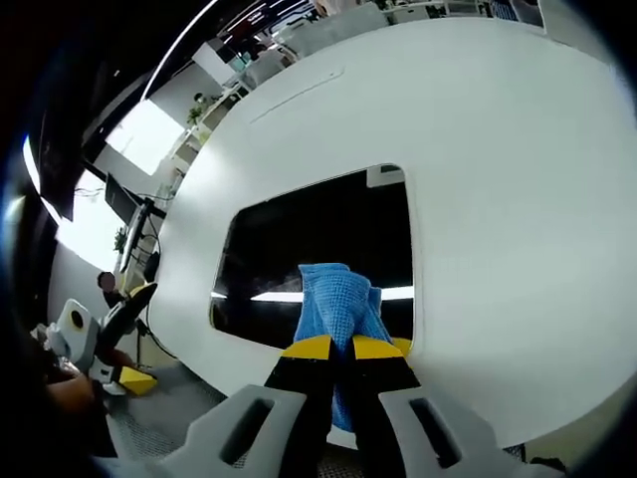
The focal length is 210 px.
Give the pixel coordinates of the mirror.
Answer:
(318, 249)

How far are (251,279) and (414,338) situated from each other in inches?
6.24

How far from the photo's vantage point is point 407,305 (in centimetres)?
11.7

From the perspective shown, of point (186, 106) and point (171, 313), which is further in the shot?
point (186, 106)

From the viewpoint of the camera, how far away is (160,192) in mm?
3197

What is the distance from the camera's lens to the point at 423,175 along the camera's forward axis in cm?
15.4

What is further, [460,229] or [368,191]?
[368,191]

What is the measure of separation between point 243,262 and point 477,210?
0.23m

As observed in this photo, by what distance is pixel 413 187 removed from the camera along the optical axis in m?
0.15

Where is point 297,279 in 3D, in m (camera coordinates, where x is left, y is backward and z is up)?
(0.026, -0.168, -0.031)

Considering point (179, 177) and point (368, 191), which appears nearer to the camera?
point (368, 191)

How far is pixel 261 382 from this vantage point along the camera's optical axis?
5.84 inches

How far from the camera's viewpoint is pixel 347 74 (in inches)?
13.07

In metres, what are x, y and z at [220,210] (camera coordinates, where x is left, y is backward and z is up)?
(0.182, -0.313, 0.052)

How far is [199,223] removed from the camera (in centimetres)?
34.7

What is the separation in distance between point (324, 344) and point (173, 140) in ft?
17.59

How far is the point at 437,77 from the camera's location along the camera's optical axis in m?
0.20

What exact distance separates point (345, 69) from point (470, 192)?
428 mm

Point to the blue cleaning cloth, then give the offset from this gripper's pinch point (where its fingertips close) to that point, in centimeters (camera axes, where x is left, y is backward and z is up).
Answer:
(338, 314), offset (0.7, 2.7, 1.9)
